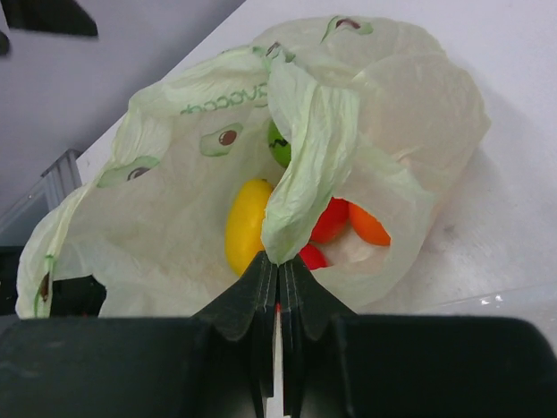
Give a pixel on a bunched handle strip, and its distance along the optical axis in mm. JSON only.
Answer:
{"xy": [300, 157], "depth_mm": 121}

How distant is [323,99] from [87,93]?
2.006 ft

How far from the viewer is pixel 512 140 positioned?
35.0cm

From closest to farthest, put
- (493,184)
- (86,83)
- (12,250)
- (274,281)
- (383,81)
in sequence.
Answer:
(274,281) < (383,81) < (493,184) < (12,250) < (86,83)

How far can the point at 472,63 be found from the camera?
387mm

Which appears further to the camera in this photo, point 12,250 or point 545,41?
point 12,250

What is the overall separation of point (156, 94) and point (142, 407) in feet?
0.83

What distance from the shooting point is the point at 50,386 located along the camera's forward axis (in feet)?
0.10

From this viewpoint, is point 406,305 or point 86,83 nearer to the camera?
point 406,305

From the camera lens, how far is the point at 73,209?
266mm

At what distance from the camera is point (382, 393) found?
30 millimetres

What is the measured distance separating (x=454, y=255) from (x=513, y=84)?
0.625ft

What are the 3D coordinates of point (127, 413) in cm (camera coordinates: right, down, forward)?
(-1.3, 1.7, 2.9)

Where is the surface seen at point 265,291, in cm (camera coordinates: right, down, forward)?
(-0.3, 2.3, 9.7)

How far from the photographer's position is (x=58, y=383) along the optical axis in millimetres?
30

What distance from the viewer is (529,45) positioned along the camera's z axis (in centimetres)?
36.6

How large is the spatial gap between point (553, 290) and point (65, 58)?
2.283ft

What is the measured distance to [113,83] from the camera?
0.62 m
